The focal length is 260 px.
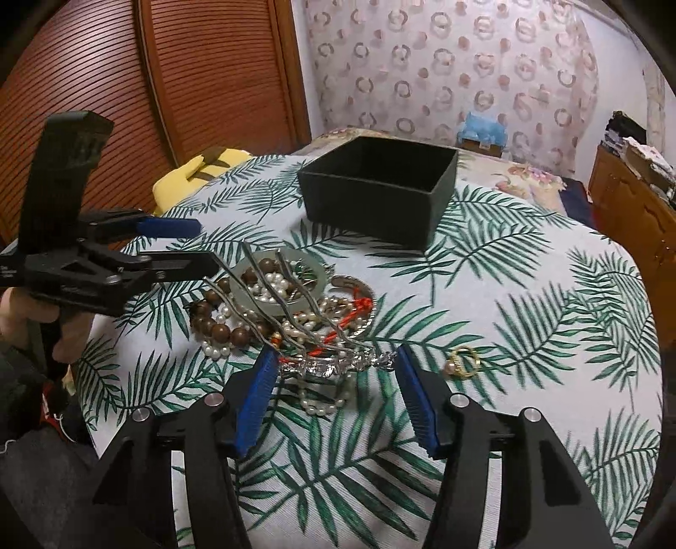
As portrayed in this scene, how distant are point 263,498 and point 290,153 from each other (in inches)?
57.52

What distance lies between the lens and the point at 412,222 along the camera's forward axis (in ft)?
0.648

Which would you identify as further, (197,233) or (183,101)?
(183,101)

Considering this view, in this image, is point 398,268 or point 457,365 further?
point 398,268

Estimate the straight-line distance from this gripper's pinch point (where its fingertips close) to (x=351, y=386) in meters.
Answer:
0.028

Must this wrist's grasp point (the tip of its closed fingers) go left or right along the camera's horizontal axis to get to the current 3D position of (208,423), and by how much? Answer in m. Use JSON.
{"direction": "left", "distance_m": 0.038}

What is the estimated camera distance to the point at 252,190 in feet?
1.147

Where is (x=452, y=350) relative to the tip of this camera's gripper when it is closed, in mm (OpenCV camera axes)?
(72, 5, 21)

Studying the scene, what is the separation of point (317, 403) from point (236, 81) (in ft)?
4.024

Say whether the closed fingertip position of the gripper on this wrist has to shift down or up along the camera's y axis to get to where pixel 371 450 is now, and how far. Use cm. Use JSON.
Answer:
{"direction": "down", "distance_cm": 5.1}

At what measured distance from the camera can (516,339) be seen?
0.476 feet

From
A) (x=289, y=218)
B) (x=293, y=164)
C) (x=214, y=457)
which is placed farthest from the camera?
(x=293, y=164)

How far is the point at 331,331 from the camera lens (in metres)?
0.159

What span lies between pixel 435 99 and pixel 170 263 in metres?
2.119

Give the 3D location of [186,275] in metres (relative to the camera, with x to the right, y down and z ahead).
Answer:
(-0.089, -0.006, 0.136)

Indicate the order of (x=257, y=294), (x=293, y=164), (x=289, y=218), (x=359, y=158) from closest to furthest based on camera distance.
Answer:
(x=257, y=294)
(x=289, y=218)
(x=359, y=158)
(x=293, y=164)

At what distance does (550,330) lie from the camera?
0.468 ft

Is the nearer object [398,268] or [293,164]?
[398,268]

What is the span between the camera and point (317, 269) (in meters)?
0.200

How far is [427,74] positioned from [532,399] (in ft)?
6.981

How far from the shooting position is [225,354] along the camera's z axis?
0.165m

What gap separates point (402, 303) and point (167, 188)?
0.672 metres

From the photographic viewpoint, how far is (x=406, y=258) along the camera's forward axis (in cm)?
21.1

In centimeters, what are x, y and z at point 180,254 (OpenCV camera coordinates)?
(-9.2, -1.8, 13.4)

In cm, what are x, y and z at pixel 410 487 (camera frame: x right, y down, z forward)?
(3.8, 10.3, 9.9)

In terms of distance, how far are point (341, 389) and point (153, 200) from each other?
0.973 m

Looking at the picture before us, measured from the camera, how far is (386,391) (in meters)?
0.139
